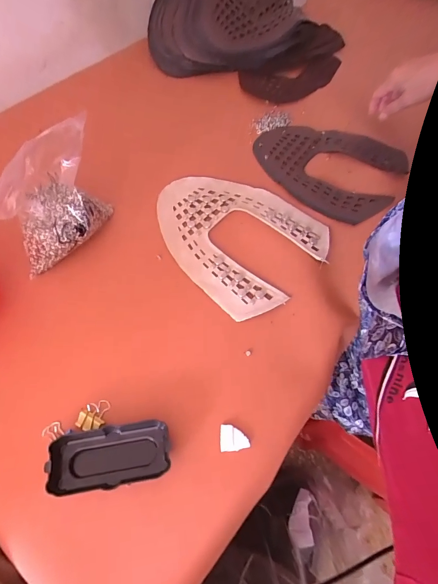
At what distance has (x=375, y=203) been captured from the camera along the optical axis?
1.612ft

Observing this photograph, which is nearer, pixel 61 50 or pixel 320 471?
pixel 61 50

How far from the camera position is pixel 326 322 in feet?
1.322

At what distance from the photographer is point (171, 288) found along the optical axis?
0.437 m

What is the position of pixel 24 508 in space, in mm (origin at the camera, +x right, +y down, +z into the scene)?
(-180, 201, 310)

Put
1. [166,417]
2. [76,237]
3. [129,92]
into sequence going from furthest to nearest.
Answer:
[129,92] > [76,237] > [166,417]

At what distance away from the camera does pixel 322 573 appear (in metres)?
0.783

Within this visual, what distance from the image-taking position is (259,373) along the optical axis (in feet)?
1.236

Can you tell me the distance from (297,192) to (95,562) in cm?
49.8

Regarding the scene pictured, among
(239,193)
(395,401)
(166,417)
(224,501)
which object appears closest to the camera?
(395,401)

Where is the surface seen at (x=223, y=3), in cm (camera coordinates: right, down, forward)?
(0.9, -52.8, 60.9)

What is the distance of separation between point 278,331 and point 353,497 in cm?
78.4

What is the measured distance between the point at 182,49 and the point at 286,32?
20.2 cm

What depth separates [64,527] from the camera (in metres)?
0.298

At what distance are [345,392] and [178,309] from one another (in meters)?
0.287

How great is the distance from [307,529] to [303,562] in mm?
67

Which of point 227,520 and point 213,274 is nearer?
point 227,520

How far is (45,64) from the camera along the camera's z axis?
0.615 m

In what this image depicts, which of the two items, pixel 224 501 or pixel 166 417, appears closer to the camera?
pixel 224 501

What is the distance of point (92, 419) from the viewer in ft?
1.119

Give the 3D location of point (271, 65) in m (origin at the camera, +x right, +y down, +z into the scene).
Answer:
(0.101, -0.432, 0.636)

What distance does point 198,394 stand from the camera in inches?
14.36

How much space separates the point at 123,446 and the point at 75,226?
0.880ft
